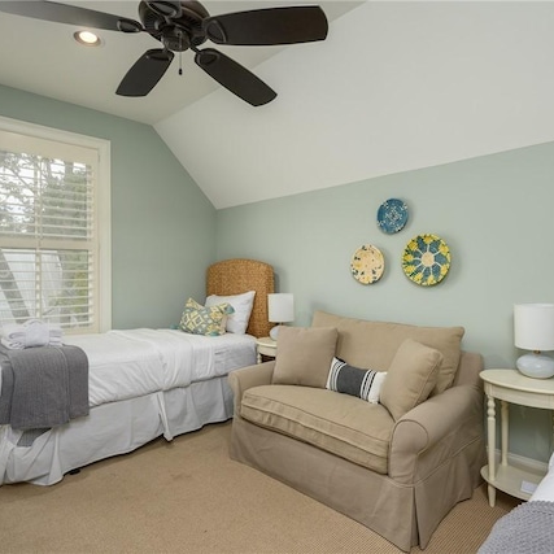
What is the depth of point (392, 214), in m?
3.029
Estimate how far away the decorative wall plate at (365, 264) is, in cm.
318.8
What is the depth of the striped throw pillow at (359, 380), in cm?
253.1
